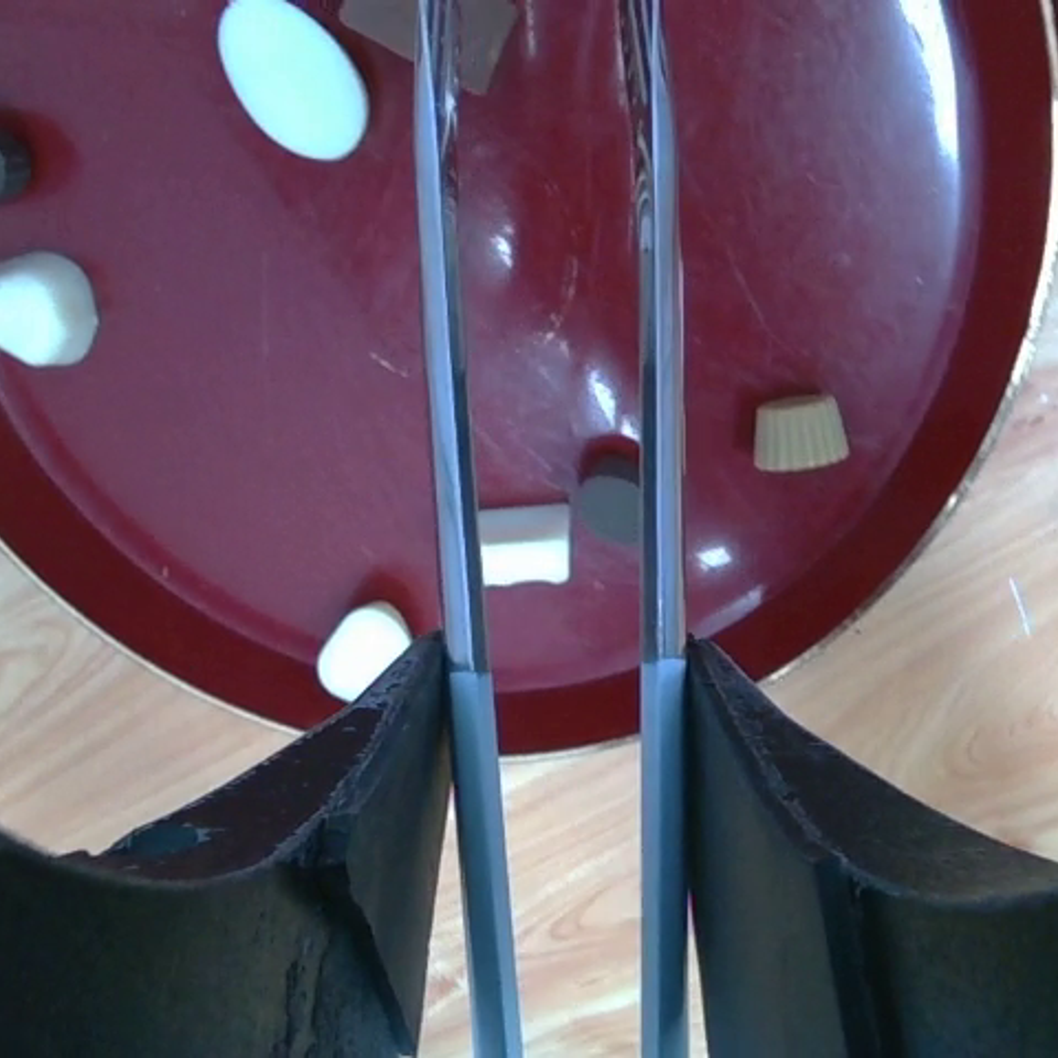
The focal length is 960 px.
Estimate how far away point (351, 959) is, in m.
0.074
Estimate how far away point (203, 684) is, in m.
0.294
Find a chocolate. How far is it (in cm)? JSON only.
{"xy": [29, 307], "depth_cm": 24.9}
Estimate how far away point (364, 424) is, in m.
0.278
